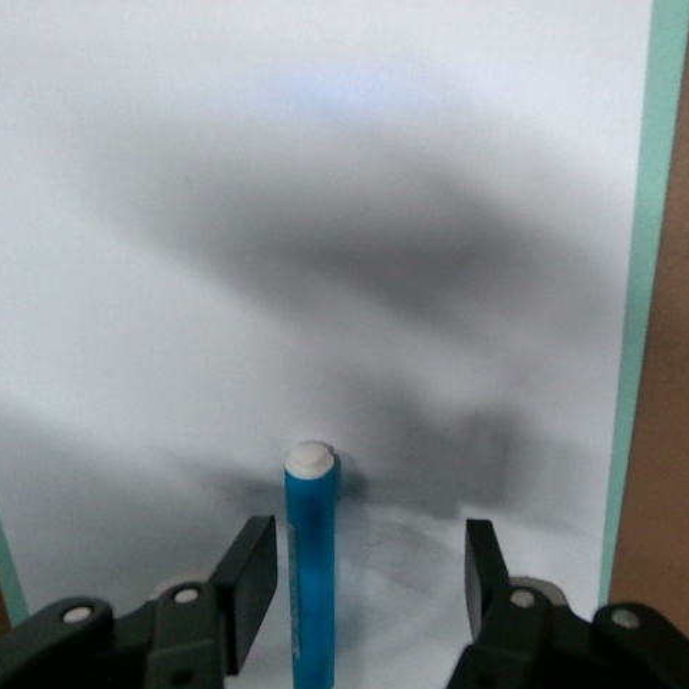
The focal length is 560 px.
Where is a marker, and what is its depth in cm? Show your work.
Position in the image: (312, 576)
Endpoints: (289, 564), (335, 564)
Size in pixels = 335 - 289 = 46 px
Real size ~ 1.5 cm
Distance from the camera = focal length * real size / size in pixels = 560 * 1.5 / 46 = 18.3 cm
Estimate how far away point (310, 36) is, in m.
0.143
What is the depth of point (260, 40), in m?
0.144
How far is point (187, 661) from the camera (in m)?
0.089
